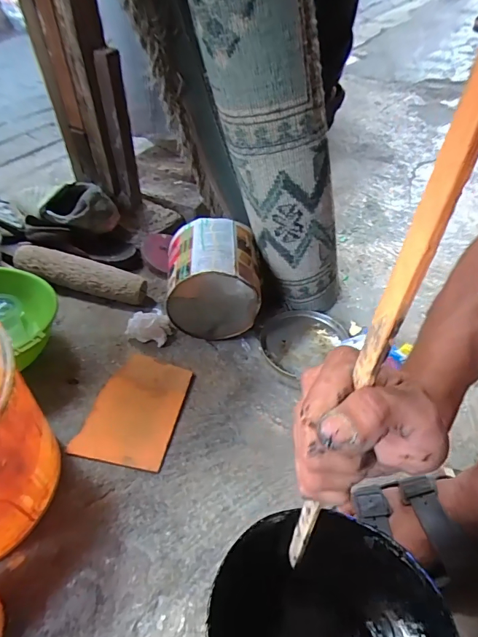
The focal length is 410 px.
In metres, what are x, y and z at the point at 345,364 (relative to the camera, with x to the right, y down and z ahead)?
(0.058, 0.025, 0.220)

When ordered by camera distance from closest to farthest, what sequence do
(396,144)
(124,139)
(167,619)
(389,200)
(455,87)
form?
1. (167,619)
2. (124,139)
3. (389,200)
4. (396,144)
5. (455,87)

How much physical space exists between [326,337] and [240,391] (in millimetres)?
198

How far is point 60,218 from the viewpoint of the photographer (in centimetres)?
76.5

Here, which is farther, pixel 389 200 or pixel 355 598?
pixel 389 200

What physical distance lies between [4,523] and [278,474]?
0.298 m

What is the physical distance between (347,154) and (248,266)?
742 millimetres

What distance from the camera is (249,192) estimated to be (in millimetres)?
603

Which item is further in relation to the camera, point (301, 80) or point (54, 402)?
point (54, 402)

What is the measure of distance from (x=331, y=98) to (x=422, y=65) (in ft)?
2.368

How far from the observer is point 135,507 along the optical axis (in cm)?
45.4

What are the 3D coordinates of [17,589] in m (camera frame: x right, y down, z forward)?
(-0.215, 0.262, 0.394)

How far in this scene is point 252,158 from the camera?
21.98 inches

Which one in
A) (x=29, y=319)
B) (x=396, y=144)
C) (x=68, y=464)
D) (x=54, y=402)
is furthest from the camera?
(x=396, y=144)

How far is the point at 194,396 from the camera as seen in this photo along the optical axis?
58.1 cm

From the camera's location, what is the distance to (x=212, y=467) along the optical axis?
0.503 meters

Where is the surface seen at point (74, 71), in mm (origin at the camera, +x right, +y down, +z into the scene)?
(-264, -397, 651)

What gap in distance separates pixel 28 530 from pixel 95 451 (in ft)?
0.344

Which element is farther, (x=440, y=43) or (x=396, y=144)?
(x=440, y=43)

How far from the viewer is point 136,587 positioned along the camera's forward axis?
0.399 meters

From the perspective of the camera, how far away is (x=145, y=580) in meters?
0.403

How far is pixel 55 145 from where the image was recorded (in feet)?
3.901

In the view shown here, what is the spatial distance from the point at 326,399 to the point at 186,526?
1.057 feet
